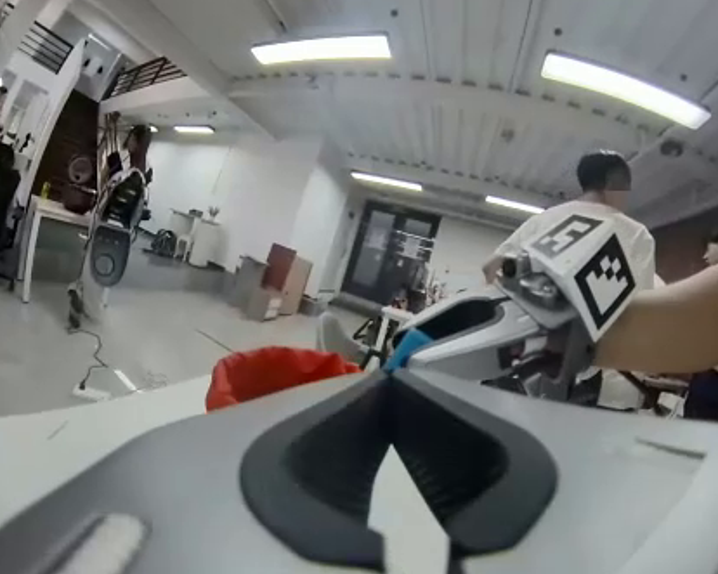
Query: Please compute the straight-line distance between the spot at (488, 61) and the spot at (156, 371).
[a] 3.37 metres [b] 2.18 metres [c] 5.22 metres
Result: a
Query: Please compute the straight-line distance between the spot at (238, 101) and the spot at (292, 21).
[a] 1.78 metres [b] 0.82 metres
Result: a
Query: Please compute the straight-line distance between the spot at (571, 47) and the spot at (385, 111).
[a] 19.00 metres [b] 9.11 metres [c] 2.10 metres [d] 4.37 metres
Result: c
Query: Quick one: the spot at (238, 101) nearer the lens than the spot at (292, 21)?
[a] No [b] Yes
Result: a
